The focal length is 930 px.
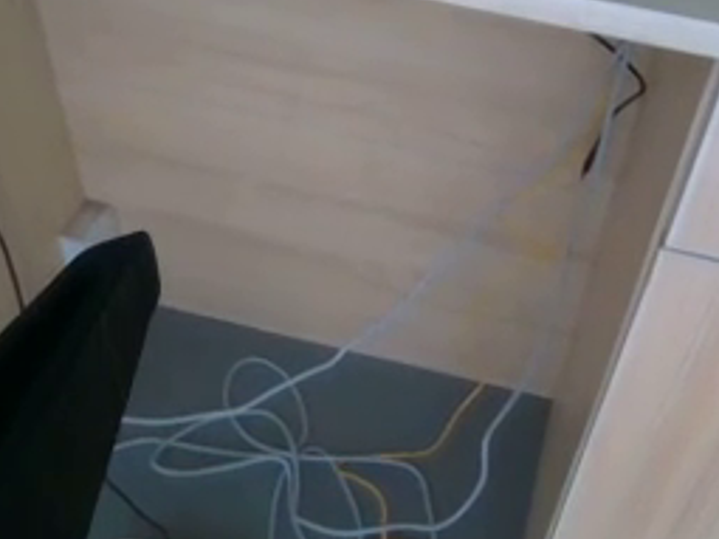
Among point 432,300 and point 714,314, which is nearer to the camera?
point 714,314

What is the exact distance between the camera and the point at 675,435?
0.661 meters

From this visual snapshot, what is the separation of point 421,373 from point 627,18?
3.324ft

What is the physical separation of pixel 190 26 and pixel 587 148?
48.0 centimetres

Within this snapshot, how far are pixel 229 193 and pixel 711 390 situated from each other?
0.807 metres

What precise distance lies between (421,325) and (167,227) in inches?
15.30

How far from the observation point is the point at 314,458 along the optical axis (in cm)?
133.8

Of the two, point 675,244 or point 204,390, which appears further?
point 204,390

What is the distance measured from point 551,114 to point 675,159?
0.524 meters

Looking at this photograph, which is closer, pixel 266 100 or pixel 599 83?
pixel 599 83

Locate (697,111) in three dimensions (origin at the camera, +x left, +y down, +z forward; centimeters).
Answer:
(-18.2, -8.4, 48.9)

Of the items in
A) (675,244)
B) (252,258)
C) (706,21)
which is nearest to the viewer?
(706,21)

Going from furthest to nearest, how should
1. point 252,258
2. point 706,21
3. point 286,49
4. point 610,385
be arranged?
point 252,258 > point 286,49 > point 610,385 > point 706,21

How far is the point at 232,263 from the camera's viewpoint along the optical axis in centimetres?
138.6

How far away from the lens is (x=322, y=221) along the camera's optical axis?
127.6 centimetres

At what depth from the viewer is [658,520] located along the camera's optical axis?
29.27 inches

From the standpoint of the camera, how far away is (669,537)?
2.481 feet

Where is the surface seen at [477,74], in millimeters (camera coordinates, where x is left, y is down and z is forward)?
(-135, -216, 1041)

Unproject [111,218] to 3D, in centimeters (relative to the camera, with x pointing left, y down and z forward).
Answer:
(34.7, -7.2, 138.2)

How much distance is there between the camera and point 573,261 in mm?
1187

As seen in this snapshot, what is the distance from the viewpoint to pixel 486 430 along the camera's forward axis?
135.8 centimetres

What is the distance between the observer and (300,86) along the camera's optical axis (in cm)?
113.0

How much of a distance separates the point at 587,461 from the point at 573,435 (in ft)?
0.284
